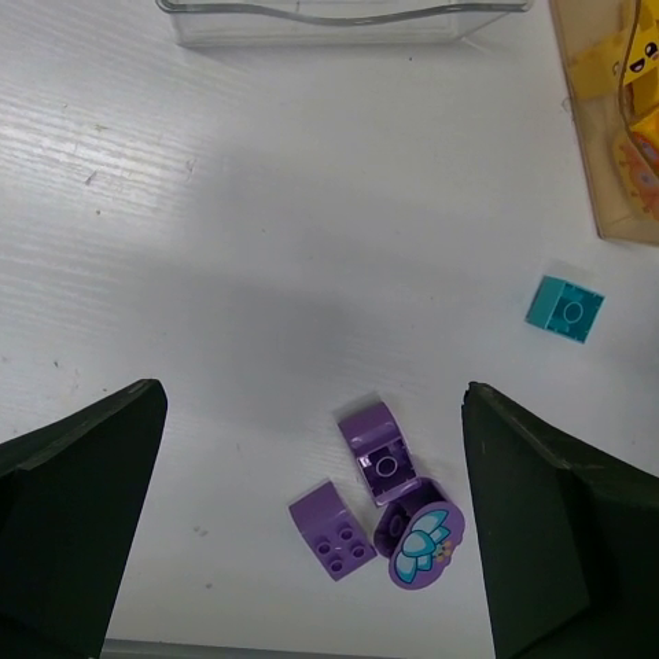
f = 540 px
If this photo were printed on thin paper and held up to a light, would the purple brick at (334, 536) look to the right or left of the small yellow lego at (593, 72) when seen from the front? Left.
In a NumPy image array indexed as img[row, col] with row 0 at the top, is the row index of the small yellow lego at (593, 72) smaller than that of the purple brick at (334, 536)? Yes.
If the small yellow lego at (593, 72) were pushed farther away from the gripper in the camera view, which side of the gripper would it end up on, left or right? Right.
